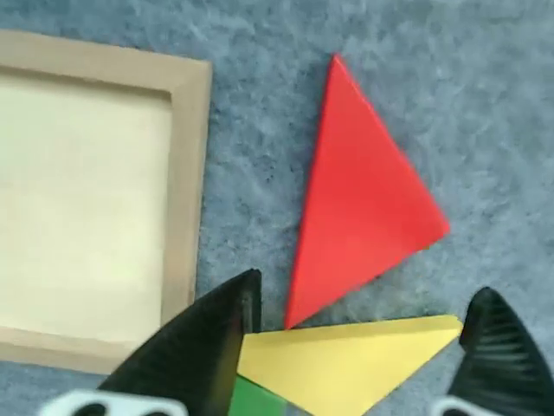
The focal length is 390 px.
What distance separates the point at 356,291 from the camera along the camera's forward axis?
14.8 centimetres

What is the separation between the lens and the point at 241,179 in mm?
133

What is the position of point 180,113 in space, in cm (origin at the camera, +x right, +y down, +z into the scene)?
(-3.2, -2.9, 11.7)

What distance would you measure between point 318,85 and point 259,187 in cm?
3.9

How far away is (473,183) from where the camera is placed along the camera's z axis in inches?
5.18

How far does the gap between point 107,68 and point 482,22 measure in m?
0.110

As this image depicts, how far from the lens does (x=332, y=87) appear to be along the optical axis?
0.115 metres

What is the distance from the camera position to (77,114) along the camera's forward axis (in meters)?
0.124

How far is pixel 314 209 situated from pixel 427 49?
0.059 metres

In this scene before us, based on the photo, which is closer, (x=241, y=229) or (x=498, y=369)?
(x=498, y=369)

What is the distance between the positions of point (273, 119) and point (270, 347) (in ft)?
0.273

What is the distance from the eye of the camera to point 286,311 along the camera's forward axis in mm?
149

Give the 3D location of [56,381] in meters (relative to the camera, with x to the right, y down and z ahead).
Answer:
(-0.100, 0.075, 0.168)

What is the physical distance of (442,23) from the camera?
0.115 metres

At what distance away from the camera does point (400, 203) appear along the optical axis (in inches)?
5.00

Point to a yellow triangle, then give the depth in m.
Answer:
(346, 359), 0.148 m

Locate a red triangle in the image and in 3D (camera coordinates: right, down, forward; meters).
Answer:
(363, 199), at (0.025, -0.003, 0.127)

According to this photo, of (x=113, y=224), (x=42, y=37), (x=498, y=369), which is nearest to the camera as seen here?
(x=498, y=369)

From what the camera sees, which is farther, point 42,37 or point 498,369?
point 42,37
